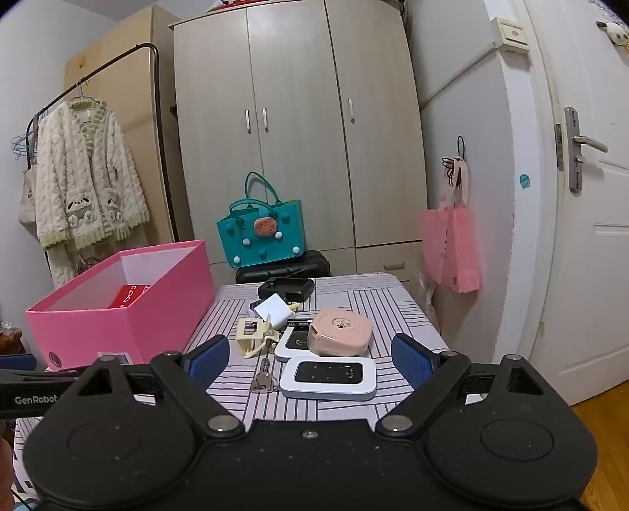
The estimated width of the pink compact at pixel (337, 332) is 2.9 inches.
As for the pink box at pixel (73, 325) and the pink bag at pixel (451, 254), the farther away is the pink bag.
